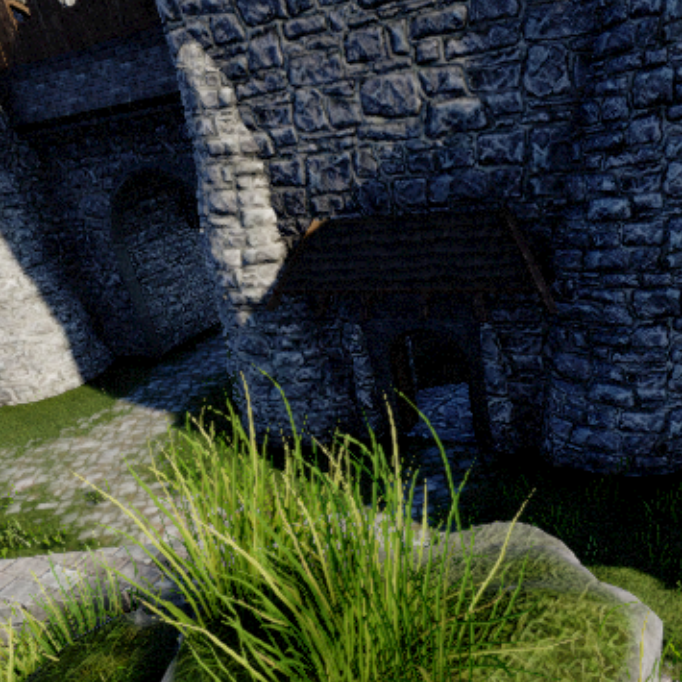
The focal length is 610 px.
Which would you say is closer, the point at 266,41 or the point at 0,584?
the point at 0,584

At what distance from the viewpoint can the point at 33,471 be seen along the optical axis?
16985 millimetres

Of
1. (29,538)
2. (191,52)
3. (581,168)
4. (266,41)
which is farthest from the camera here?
(29,538)

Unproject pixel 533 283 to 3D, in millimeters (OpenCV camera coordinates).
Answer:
(3410, -1007, 10532)

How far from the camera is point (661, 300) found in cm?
968

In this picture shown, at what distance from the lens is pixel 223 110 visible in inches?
526

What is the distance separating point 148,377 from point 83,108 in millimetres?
8592

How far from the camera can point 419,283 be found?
11766 millimetres

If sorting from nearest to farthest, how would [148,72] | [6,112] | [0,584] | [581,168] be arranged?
[0,584] → [581,168] → [148,72] → [6,112]

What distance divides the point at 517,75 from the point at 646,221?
10.7 feet

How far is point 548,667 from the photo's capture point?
2022 millimetres

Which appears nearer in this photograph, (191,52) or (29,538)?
(191,52)

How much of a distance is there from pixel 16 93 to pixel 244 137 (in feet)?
37.2

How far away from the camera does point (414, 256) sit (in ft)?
39.1

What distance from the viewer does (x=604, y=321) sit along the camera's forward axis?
10438 millimetres

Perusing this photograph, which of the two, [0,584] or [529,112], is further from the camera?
[529,112]

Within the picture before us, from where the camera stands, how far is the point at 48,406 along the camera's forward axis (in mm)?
21085

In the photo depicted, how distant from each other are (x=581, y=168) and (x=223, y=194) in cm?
764

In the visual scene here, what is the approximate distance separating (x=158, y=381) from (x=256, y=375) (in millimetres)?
7263

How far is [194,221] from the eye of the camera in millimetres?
24837

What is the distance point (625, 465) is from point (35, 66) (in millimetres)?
19856

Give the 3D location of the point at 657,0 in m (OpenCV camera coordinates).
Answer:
(4.58, -4.88, 8.56)

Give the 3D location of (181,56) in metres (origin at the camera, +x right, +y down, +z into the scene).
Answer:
(-3.23, -5.90, 13.34)
